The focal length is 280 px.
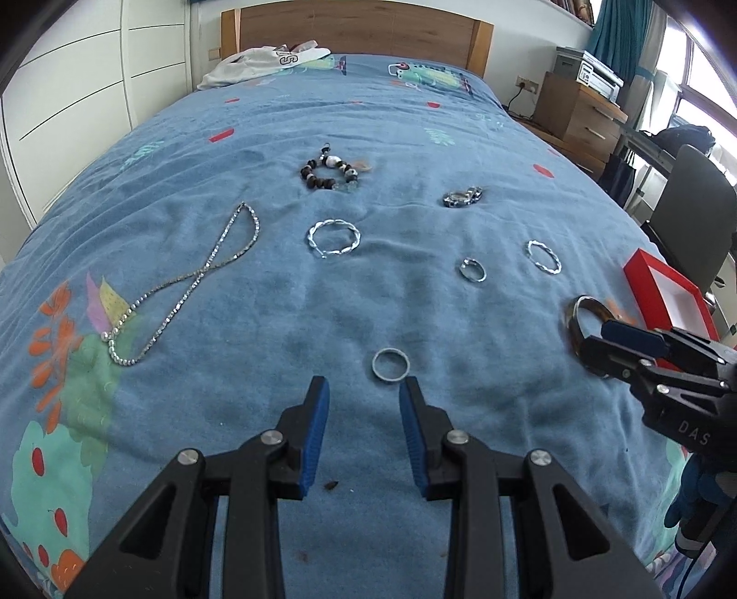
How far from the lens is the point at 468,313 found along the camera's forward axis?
0.174 meters

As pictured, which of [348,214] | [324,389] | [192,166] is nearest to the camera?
[324,389]

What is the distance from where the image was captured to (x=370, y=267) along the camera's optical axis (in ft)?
0.627

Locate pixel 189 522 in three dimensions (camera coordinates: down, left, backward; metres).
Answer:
(0.050, 0.041, -0.042)

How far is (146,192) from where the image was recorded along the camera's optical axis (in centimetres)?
23.0

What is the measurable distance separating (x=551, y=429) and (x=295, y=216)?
238mm

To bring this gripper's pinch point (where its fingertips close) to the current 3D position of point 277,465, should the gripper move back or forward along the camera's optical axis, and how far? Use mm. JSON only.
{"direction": "back", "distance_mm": 61}

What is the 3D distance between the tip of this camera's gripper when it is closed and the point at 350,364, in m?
0.022

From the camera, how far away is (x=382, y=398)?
0.141 metres

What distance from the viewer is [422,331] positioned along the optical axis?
165 mm

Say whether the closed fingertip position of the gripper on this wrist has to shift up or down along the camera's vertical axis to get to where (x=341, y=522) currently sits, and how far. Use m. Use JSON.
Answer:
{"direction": "down", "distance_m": 0.064}

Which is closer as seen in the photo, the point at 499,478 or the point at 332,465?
the point at 499,478

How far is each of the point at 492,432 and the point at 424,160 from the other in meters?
0.309

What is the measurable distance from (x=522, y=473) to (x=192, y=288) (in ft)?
0.677

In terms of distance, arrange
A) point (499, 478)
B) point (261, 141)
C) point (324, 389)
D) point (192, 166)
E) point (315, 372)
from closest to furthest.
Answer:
point (499, 478)
point (324, 389)
point (315, 372)
point (192, 166)
point (261, 141)

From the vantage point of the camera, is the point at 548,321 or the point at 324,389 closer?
the point at 324,389

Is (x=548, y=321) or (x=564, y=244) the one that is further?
(x=564, y=244)

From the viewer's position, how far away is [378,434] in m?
0.131

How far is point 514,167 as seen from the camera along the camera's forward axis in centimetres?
36.5

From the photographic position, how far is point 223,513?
9.8 cm

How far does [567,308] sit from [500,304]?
6.9 centimetres

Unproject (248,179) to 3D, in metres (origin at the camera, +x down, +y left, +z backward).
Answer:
(-0.133, 0.118, -0.248)

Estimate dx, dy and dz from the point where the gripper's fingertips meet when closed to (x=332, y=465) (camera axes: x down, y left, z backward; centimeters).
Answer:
(4.0, 1.5, 1.0)

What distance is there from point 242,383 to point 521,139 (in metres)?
0.776

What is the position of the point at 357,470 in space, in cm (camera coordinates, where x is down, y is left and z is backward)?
(7.7, 0.4, -12.0)

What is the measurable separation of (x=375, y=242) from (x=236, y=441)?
0.161 metres

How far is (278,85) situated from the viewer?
0.678m
